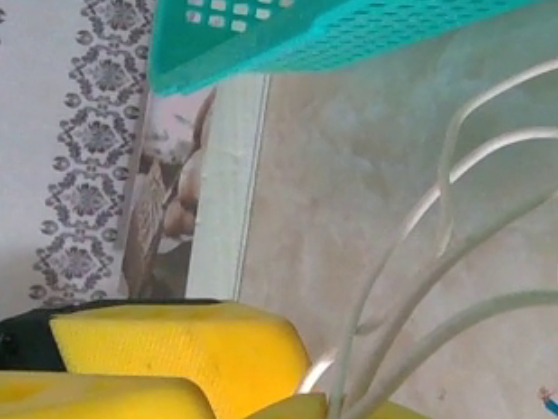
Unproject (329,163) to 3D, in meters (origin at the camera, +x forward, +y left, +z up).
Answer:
(0.423, -0.031, 0.028)

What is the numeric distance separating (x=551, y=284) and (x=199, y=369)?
0.17 metres

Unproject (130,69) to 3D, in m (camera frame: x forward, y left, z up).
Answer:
(0.688, 0.142, 0.135)

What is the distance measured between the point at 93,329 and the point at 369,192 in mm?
240

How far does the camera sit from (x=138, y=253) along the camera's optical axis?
601 mm

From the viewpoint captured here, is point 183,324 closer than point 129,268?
Yes

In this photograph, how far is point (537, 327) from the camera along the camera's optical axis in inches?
10.56

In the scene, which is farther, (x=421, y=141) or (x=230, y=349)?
(x=421, y=141)

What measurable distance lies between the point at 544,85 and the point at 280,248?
22.7cm

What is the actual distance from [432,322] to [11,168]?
457mm

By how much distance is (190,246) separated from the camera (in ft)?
1.63

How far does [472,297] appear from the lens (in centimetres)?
30.2

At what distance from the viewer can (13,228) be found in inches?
25.71

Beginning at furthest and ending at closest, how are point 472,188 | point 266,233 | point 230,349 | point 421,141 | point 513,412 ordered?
1. point 266,233
2. point 421,141
3. point 472,188
4. point 513,412
5. point 230,349

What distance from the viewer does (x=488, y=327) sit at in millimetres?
290

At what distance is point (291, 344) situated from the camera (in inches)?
5.61

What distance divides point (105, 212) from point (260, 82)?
9.86 inches

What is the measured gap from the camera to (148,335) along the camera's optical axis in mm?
155

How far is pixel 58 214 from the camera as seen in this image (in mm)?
669

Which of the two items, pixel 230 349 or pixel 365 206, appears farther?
pixel 365 206

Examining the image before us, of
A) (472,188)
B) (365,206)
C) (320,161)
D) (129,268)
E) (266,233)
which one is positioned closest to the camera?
(472,188)

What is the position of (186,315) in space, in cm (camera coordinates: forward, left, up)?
(15.9, 2.0, -2.3)
